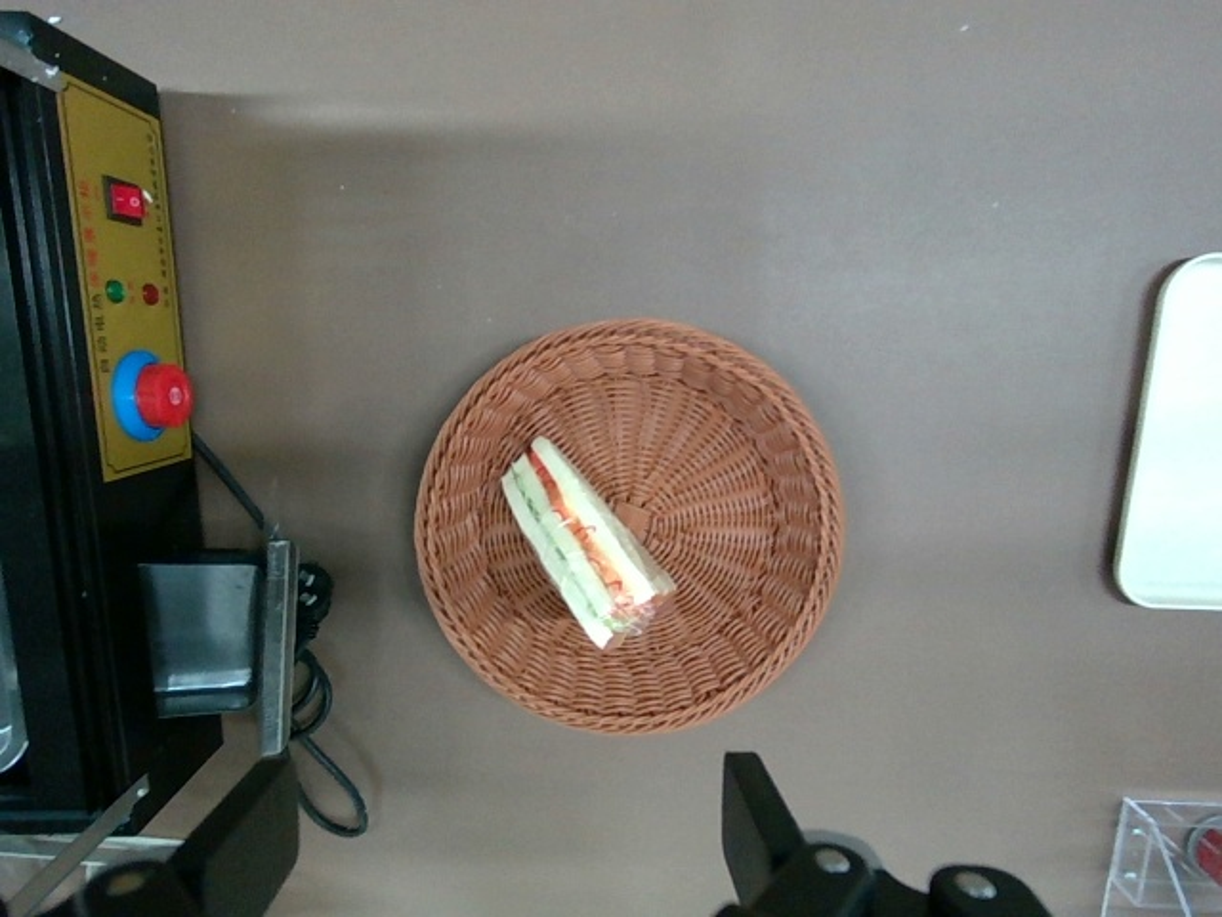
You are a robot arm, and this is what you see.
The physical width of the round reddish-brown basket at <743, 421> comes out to 29.0 cm.
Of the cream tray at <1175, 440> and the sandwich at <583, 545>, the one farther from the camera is the cream tray.
